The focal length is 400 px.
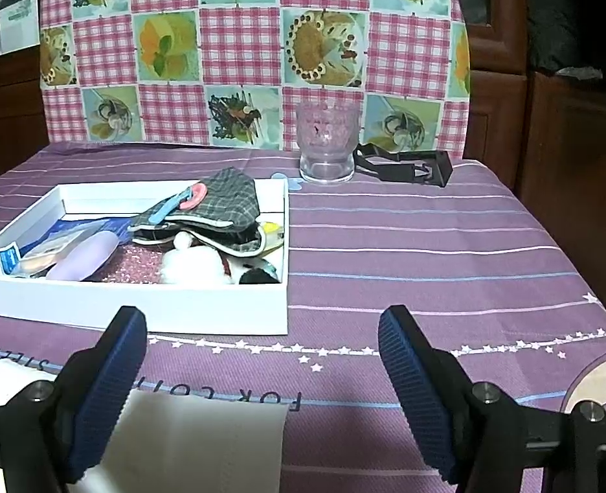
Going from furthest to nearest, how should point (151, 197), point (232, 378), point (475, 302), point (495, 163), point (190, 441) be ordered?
point (495, 163) → point (151, 197) → point (475, 302) → point (232, 378) → point (190, 441)

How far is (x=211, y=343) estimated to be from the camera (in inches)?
9.79

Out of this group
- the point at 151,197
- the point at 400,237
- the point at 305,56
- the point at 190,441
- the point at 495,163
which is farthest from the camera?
the point at 495,163

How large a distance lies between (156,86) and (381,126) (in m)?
0.372

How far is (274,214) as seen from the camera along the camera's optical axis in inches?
16.49

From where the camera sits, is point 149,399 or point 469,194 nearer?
point 149,399

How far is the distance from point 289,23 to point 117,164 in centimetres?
35.0

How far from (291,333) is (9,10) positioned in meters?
0.909

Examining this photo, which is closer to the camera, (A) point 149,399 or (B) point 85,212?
(A) point 149,399

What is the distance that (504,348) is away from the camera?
236 millimetres

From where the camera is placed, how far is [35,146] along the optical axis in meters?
0.695

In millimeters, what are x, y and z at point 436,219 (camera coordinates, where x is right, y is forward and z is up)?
(142, 406, 26)

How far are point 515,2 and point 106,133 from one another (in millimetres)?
743

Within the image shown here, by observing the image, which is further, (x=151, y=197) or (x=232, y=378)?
(x=151, y=197)

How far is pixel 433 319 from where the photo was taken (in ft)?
0.882

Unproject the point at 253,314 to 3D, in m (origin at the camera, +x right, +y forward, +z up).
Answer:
(-0.031, 0.247, -0.043)

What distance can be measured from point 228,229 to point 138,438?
0.466 feet

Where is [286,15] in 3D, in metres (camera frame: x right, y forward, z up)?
(-0.017, 0.488, 0.319)

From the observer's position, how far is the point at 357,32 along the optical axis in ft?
1.620

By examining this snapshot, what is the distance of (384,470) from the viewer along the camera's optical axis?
0.552 feet

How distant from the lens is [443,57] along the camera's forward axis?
506mm

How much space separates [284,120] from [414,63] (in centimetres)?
22.0

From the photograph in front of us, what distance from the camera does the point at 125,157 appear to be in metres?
0.622
